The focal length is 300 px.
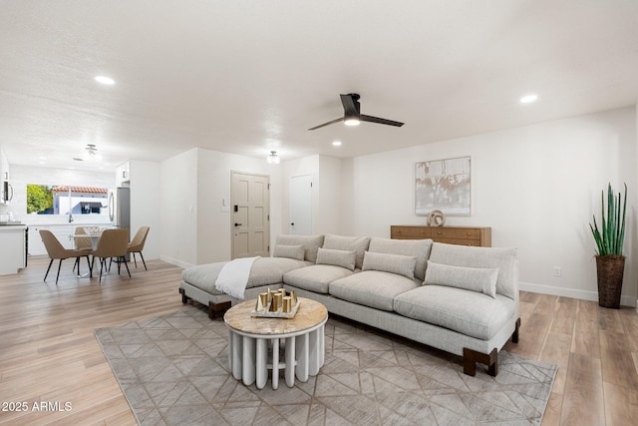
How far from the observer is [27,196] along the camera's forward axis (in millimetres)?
8062

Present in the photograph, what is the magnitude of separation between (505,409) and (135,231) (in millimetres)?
7415

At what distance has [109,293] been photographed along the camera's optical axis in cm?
420

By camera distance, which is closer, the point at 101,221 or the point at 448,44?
the point at 448,44

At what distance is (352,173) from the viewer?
673cm

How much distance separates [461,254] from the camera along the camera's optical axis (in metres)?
2.81

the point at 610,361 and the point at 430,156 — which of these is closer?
the point at 610,361

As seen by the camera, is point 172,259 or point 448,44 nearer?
point 448,44

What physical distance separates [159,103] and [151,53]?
3.85ft

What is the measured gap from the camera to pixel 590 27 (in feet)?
6.69

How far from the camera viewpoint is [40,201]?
8328 millimetres

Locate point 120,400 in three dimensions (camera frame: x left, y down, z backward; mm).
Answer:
(1218, 1148, -1831)

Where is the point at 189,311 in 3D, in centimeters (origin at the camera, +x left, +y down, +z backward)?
(148, 113, -343)

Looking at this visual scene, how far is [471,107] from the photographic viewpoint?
140 inches

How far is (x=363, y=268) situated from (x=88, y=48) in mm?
3182

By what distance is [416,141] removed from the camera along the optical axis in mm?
5238

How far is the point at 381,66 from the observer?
101 inches

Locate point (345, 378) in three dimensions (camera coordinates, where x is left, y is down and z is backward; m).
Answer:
(-0.18, 1.14, -2.05)

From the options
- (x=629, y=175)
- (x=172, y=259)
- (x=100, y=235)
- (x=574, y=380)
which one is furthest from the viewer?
(x=172, y=259)

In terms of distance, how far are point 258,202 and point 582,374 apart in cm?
585

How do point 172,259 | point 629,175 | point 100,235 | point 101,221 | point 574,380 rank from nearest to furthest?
point 574,380 → point 629,175 → point 100,235 → point 172,259 → point 101,221

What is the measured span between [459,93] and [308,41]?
1.82 meters

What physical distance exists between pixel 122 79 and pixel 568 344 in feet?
15.3
